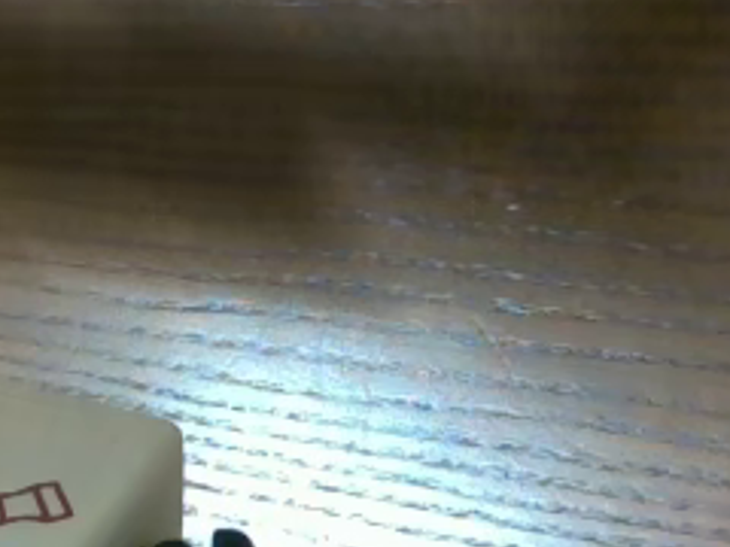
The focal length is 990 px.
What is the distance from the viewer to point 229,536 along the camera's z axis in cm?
9.0

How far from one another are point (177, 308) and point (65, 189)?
0.027m

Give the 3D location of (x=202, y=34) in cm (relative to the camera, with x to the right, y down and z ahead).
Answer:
(-2.5, -3.7, 14.9)

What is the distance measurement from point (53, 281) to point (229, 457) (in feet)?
0.136

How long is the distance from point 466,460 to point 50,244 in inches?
2.94

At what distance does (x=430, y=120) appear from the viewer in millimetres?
146

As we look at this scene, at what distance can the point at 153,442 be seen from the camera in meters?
0.094

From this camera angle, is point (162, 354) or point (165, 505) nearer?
point (165, 505)

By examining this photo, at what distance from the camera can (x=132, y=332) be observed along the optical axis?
0.522 feet

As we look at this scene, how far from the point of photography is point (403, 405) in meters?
0.153

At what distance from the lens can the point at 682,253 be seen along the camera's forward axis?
144 millimetres

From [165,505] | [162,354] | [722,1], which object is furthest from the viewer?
[162,354]

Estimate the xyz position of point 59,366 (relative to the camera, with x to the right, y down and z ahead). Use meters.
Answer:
(-0.052, 0.016, 0.162)

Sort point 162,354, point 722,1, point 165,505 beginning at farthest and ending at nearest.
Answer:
point 162,354 → point 722,1 → point 165,505

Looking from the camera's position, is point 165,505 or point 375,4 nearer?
point 165,505

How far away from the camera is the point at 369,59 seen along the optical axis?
14.6 centimetres

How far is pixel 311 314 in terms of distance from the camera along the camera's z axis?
153 millimetres

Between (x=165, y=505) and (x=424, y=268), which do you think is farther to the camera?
(x=424, y=268)

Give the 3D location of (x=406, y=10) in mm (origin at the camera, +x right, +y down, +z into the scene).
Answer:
(5, -38, 144)

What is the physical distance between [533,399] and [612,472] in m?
0.015

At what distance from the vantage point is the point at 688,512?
0.149 meters

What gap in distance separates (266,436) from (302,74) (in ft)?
0.187

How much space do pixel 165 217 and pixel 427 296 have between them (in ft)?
0.139
